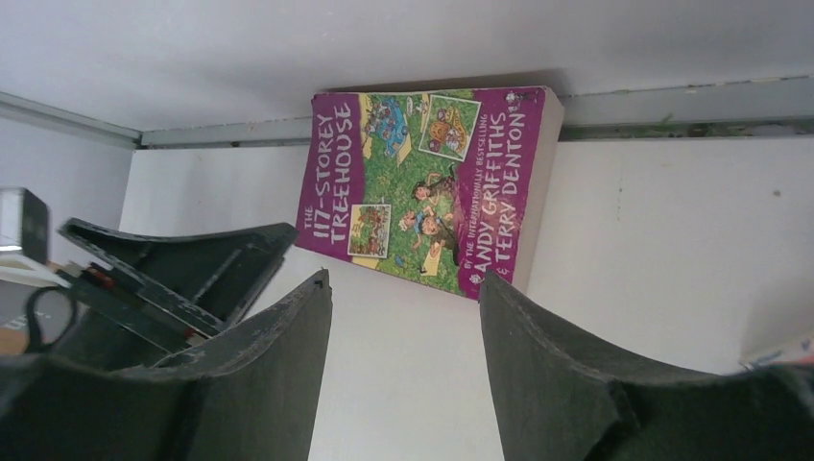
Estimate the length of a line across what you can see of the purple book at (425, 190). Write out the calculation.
Real size ≈ 12.6 cm
Opposite edges: (414, 280), (439, 91)
Size in the image = √((439 - 414)² + (280 - 91)²) = 191 px
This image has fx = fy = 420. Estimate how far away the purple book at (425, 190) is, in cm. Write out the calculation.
Distance = focal length · real size / size in the image = 420 · 12.6 / 191 = 27.7 cm
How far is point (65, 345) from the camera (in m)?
0.230
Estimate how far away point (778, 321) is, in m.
0.187
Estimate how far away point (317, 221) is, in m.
0.336
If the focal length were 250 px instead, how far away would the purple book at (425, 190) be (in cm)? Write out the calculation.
Distance = focal length · real size / size in the image = 250 · 12.6 / 191 = 16.5 cm
